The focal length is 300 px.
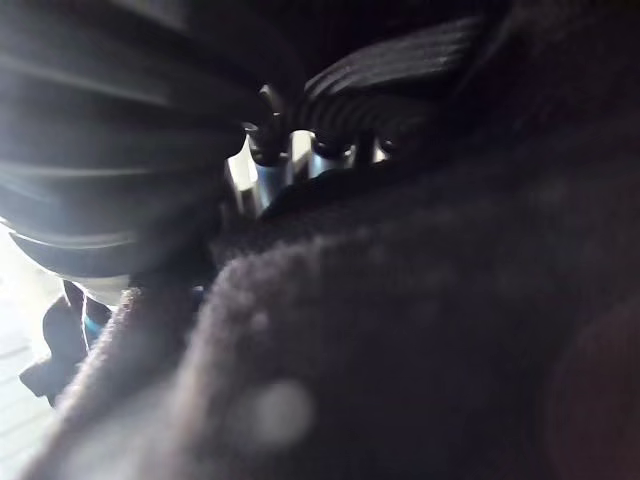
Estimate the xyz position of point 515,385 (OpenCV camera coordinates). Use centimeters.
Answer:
(2.4, 1.5, 3.5)

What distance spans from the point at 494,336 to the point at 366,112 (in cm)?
4.9

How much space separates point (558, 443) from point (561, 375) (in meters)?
0.02

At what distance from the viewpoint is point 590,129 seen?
4.1 cm

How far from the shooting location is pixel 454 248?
4.1cm

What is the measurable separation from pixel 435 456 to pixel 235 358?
3.2 cm

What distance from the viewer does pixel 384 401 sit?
0.111 feet

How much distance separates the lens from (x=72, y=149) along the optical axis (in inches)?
1.49

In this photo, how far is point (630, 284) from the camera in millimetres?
36

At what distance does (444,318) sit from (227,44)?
0.04 meters

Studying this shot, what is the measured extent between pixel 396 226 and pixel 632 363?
0.04m

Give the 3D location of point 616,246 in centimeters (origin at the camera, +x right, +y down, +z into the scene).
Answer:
(3.8, -0.1, 3.7)

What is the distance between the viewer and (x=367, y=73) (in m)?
0.06

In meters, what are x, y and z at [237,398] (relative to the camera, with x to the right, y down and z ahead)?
(-0.009, 0.018, 0.038)

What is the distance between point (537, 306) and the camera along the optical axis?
0.04 meters

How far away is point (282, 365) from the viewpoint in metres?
0.04

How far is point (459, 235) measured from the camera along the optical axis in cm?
4.1
